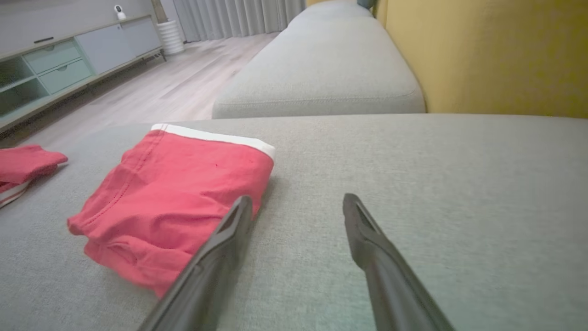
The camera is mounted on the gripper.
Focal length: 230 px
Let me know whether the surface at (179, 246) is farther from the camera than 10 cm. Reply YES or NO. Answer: YES
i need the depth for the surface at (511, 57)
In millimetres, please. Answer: 367 mm
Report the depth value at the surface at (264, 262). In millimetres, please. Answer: 192 mm
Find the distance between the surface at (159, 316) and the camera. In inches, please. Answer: 2.2 in
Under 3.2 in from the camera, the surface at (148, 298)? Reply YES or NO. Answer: NO
